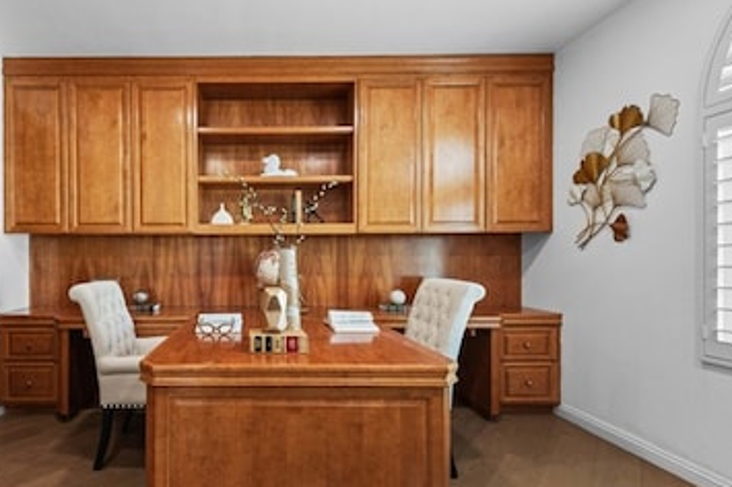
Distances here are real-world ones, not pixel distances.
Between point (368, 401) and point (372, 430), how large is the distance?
11 cm

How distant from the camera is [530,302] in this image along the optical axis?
13.6 feet

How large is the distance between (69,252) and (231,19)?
7.26 feet

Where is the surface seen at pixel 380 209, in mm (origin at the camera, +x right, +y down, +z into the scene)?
(37, -251, 3667)

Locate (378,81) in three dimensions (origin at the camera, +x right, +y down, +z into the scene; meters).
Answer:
(0.02, -1.21, 3.66)

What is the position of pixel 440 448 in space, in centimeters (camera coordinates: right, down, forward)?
(24, 76, 178)

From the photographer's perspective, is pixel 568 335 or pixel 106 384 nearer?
pixel 106 384

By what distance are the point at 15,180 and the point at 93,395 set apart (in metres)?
1.77

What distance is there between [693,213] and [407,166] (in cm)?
165

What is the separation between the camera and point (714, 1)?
2.81 meters

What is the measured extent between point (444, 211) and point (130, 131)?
2.47 metres

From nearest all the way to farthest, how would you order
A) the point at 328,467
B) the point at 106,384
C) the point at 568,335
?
the point at 328,467 < the point at 106,384 < the point at 568,335

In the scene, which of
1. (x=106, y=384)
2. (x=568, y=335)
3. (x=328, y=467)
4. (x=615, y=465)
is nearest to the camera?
(x=328, y=467)

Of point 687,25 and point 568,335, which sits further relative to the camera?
point 568,335

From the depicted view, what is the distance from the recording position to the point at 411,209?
12.2ft

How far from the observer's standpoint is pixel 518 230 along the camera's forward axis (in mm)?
3901

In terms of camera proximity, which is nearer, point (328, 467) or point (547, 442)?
point (328, 467)

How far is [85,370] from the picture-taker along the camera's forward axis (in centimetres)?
310

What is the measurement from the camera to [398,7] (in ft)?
9.83

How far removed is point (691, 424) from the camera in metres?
2.81

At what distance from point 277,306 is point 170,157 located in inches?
78.8

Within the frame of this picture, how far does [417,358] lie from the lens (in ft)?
6.18

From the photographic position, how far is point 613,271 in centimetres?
336
